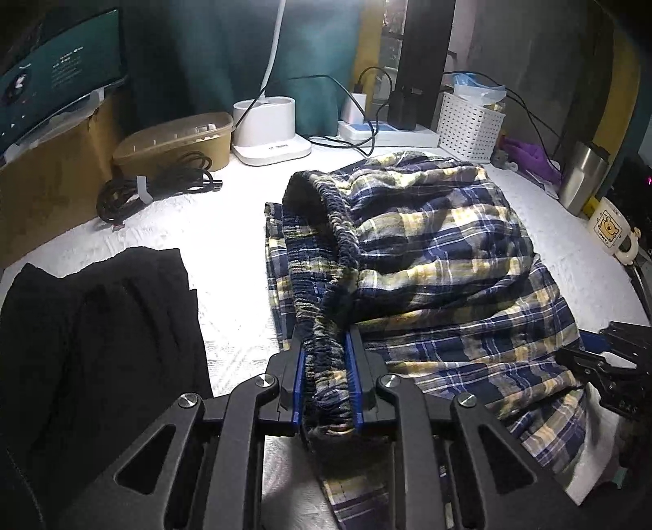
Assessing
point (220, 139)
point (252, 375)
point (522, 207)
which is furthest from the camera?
point (522, 207)

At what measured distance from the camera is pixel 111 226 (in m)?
0.20

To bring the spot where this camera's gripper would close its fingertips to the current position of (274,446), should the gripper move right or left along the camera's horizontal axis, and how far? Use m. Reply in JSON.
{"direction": "left", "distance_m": 0.026}

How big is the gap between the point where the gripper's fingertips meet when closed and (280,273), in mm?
56

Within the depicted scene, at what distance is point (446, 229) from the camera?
144mm

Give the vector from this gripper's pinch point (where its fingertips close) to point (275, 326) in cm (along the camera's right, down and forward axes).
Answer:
(-3.0, 0.1, 2.1)

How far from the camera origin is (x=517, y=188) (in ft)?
1.09

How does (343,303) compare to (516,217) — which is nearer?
(343,303)

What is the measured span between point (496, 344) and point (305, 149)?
1.026 feet

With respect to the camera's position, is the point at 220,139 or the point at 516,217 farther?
the point at 220,139

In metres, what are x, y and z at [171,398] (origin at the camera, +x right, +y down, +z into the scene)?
(-0.082, 0.070, 0.103)

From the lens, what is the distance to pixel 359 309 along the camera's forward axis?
0.12 meters

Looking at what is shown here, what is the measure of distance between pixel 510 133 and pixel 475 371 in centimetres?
58.2

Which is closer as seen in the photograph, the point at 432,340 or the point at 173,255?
the point at 432,340

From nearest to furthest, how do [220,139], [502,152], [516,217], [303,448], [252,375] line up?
[303,448] → [252,375] → [516,217] → [220,139] → [502,152]

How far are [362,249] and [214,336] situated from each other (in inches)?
4.12

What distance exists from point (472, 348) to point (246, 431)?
130mm

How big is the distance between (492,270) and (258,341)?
157mm

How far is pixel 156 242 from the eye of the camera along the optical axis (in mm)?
189

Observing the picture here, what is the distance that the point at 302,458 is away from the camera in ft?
0.34

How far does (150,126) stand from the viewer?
0.871 feet

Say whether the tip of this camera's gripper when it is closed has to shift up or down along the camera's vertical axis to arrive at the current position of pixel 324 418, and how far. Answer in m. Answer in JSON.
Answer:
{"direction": "down", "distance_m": 0.025}

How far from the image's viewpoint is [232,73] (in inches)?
9.99

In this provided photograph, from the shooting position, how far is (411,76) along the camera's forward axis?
36.5cm

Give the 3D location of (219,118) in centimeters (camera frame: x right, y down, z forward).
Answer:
(-13.9, -20.0, 26.8)

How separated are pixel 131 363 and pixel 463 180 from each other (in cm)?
25.7

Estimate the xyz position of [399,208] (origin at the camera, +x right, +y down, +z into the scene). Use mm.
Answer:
(44, -35, 139)
